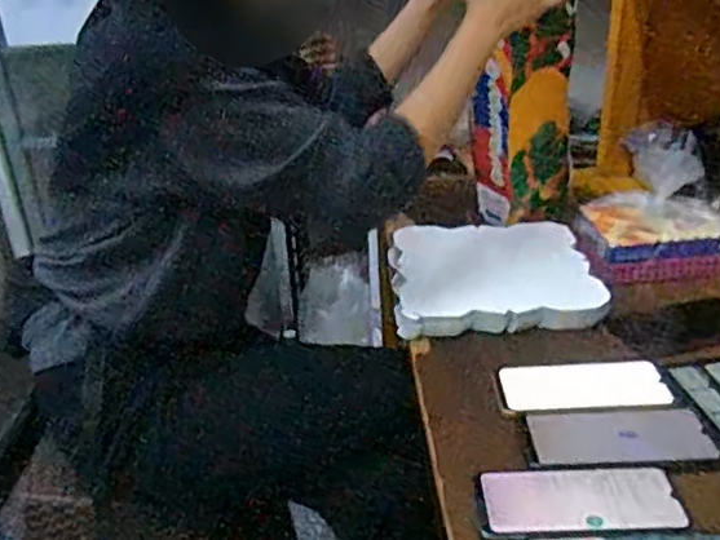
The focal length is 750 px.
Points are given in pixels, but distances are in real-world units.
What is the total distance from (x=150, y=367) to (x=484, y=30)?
1.769ft

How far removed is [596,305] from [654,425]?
18.8cm

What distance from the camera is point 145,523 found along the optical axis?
902mm

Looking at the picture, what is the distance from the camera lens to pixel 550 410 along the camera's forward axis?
74.8 centimetres

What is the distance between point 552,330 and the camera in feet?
2.888

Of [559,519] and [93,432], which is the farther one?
[93,432]

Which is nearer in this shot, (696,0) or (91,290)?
(91,290)

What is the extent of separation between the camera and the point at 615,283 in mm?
940

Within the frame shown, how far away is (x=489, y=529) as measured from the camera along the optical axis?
0.623 m

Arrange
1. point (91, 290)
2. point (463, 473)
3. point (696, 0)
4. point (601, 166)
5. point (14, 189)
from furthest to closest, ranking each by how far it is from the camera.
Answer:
point (14, 189), point (601, 166), point (696, 0), point (91, 290), point (463, 473)

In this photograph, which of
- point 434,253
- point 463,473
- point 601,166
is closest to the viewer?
point 463,473

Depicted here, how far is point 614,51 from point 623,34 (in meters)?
0.029

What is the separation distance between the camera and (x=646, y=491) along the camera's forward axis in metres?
0.639

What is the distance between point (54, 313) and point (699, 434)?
68.5 centimetres

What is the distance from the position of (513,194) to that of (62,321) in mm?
619

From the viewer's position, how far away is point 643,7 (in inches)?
45.59

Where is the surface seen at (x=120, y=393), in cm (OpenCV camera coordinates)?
(-27.6, 14.2, 85.6)

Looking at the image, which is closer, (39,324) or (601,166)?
(39,324)

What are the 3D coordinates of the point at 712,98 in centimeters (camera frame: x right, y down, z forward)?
(53.1, -25.8, 115.6)

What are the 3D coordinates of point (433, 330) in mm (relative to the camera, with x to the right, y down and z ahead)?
(86, 70, 880)

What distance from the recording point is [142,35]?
2.564 feet

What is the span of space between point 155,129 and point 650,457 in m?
0.589

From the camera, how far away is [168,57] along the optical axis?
0.783 metres
